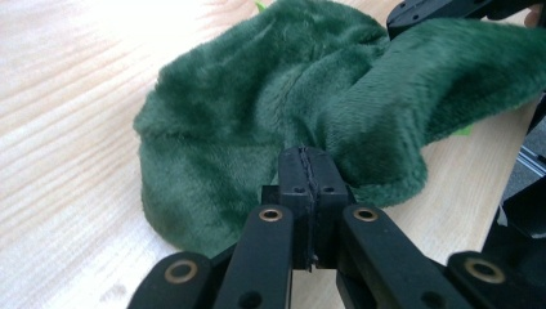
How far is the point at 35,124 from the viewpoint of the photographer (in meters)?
0.153

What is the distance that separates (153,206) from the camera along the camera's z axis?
0.102 meters

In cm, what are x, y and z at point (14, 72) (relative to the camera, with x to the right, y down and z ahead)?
(-15.3, -4.9, 16.4)

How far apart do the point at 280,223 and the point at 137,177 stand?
0.363 feet

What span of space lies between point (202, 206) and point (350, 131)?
5.9cm

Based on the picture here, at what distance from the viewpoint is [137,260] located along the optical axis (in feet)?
0.434

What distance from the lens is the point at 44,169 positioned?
14.3cm

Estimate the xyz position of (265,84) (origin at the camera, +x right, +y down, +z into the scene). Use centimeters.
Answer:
(-0.4, -3.6, 14.4)

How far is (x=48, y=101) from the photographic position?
0.526 ft

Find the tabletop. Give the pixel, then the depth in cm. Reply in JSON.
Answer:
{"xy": [71, 116], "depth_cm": 15.9}

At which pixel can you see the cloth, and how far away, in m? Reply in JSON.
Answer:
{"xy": [271, 110], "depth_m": 0.138}

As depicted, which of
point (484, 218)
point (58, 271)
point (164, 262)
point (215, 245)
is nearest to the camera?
point (164, 262)

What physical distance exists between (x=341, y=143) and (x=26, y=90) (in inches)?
7.11

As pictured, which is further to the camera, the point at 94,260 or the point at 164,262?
the point at 94,260

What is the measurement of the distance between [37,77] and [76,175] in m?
0.072

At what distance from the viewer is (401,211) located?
0.560 ft

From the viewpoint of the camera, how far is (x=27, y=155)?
0.474 feet

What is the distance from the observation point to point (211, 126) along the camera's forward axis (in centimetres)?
12.9

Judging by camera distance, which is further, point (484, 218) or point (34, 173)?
point (484, 218)
